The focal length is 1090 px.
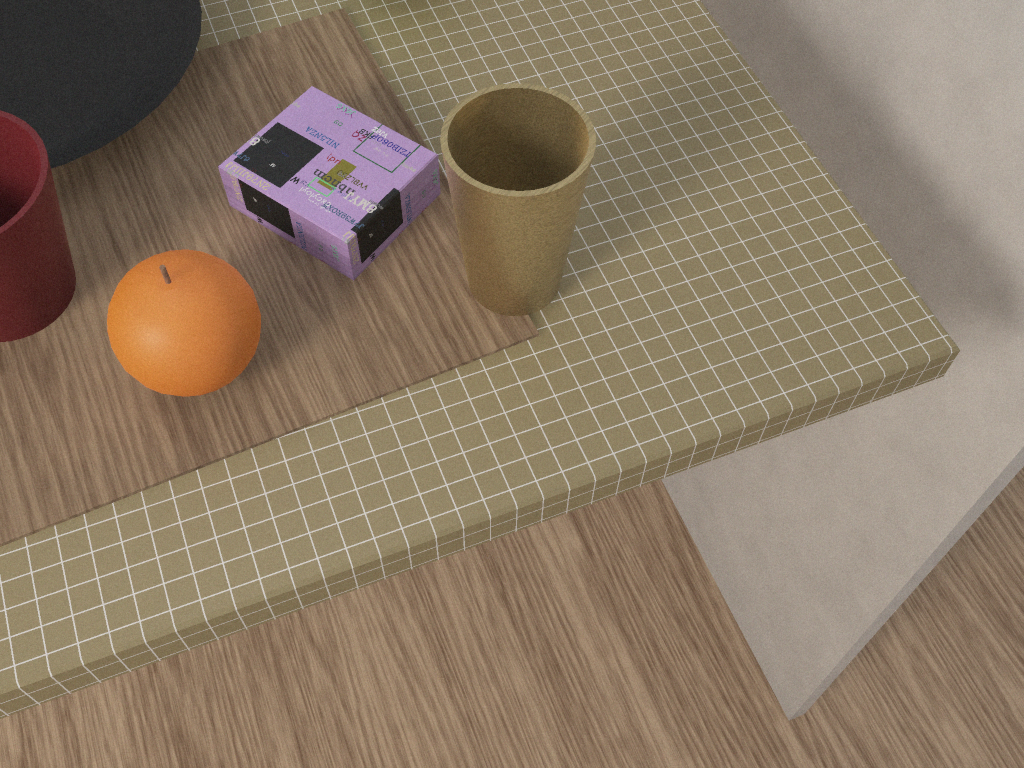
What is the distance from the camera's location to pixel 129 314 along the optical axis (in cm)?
45.9

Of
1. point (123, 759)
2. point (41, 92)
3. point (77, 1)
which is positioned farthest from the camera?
point (123, 759)

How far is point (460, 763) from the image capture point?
1.175m

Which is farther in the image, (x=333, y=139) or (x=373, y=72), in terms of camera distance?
(x=373, y=72)

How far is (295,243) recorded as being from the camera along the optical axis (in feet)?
1.801

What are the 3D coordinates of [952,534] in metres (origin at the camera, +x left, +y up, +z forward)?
(-0.319, -0.109, 0.788)

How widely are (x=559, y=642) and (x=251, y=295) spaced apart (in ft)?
2.793

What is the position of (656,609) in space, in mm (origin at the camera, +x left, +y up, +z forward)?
(-169, -264, 1271)

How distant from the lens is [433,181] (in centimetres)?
55.7

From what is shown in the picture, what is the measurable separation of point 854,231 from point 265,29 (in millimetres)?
356

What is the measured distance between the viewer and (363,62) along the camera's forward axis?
24.54 inches

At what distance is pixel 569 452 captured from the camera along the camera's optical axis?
1.617 feet

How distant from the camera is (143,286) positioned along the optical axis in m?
0.462

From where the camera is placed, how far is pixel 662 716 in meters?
1.205

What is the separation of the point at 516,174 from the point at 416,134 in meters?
0.103

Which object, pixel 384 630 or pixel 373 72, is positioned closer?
pixel 373 72

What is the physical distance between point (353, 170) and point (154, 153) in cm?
12.3
